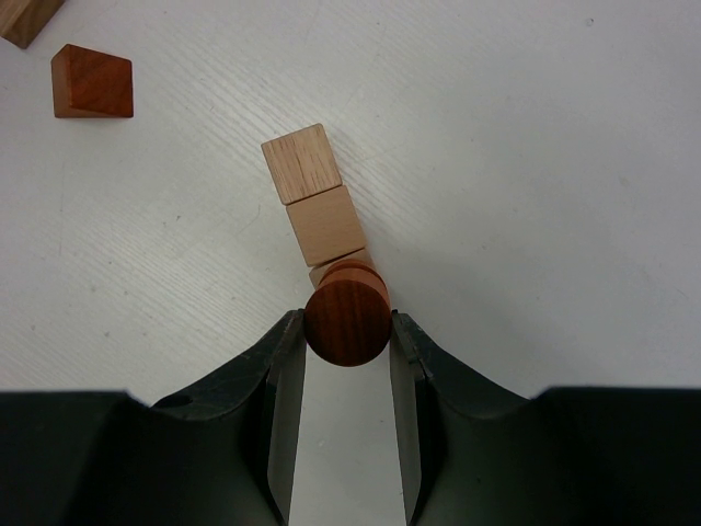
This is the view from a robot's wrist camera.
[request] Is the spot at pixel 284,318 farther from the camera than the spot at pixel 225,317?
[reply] no
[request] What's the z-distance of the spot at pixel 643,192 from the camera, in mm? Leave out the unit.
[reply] 227
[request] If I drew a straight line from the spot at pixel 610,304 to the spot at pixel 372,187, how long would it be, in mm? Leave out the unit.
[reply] 143
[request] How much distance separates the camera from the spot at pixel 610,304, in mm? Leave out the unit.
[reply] 231
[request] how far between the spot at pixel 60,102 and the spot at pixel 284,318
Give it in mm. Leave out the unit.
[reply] 173
